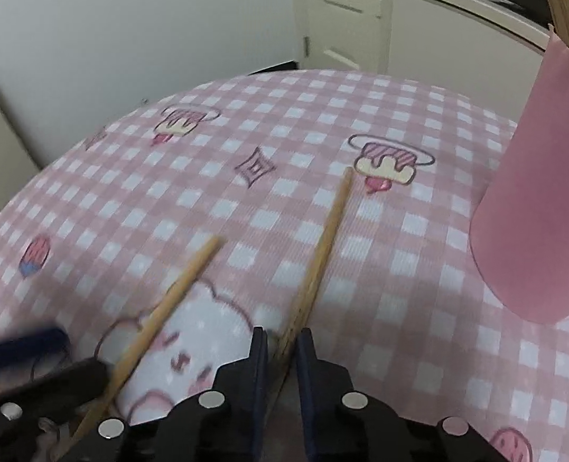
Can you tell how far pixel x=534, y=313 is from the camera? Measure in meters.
I'd estimate 0.116 meters.
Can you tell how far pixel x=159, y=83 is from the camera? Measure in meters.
I'd estimate 1.308 meters.
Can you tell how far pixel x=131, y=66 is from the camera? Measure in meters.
I'd estimate 1.177 meters.
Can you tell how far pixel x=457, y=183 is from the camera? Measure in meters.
I'd estimate 0.173 meters.
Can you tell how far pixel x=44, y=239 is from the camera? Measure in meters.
I'd estimate 0.173 meters.
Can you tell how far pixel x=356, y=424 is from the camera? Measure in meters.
I'd estimate 0.069 meters.
